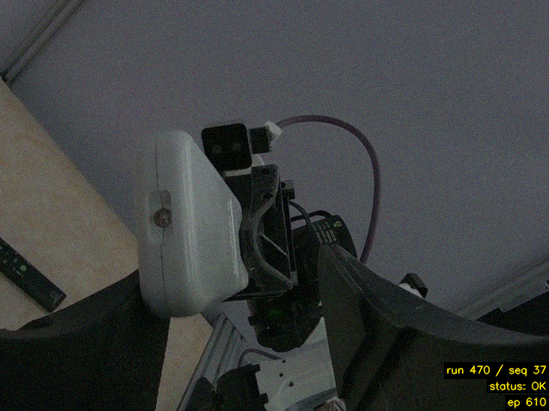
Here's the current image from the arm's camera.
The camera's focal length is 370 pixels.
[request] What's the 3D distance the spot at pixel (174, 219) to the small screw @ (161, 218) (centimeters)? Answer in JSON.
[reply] {"estimate_cm": 0.4}
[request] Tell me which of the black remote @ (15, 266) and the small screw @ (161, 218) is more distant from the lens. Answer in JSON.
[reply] {"estimate": "black remote"}
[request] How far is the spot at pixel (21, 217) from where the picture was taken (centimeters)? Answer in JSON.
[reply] {"estimate_cm": 56.2}
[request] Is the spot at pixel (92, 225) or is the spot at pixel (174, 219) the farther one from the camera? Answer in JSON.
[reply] {"estimate": "spot at pixel (92, 225)"}
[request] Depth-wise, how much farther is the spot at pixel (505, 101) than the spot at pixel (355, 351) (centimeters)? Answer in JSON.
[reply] {"estimate_cm": 61.5}
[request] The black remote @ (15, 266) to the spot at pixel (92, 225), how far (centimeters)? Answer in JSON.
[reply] {"estimate_cm": 20.6}
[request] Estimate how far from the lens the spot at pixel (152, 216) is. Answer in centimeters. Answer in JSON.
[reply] {"estimate_cm": 9.7}
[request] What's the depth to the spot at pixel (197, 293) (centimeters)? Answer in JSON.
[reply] {"estimate_cm": 9.7}
